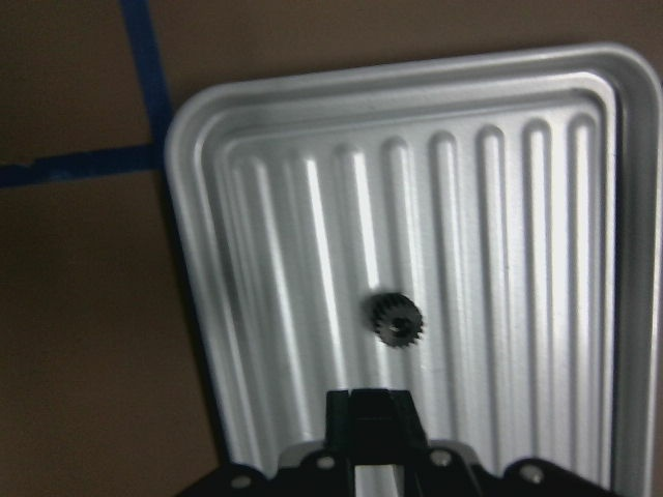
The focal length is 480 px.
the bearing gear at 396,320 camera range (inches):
8.1
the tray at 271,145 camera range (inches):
7.7
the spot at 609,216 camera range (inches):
8.5
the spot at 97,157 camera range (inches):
7.6
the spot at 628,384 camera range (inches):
9.1
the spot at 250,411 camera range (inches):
8.7
